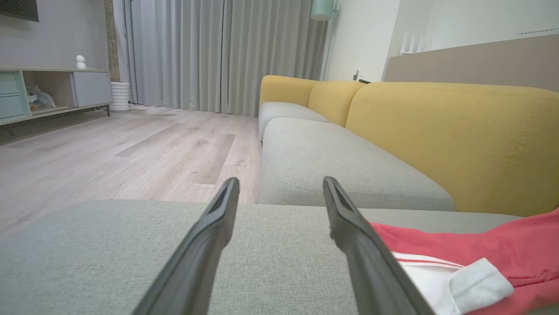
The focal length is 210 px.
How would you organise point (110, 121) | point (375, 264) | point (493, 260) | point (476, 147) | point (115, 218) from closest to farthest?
point (375, 264) → point (493, 260) → point (115, 218) → point (476, 147) → point (110, 121)

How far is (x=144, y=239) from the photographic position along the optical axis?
26.6 cm

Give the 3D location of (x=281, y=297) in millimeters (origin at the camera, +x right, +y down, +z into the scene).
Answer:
(2, 128, 206)

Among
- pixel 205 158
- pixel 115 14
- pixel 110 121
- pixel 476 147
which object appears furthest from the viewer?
pixel 115 14

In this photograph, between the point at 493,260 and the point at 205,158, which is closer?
the point at 493,260

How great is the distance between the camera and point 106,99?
7.407 ft

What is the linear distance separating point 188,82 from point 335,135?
3.020 m

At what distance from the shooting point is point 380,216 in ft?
1.296

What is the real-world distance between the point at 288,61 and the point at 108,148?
2.760 m

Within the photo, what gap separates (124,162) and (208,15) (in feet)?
9.020

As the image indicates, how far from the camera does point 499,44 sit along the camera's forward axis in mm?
852

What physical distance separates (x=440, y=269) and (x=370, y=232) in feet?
0.817

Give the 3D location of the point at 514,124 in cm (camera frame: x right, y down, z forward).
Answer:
(64.4, -11.4, 55.0)

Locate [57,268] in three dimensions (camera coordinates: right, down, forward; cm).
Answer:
(-23.5, 10.9, 21.2)

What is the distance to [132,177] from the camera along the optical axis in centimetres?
115.8

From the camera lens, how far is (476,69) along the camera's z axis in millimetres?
959

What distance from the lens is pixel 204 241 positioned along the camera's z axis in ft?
0.228

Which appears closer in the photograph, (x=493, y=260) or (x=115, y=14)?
(x=493, y=260)

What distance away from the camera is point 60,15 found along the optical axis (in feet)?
6.345

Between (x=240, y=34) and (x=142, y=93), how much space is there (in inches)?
69.87

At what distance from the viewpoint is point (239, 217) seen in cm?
33.8

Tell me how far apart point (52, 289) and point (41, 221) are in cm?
16.6

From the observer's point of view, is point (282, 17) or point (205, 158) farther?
point (282, 17)
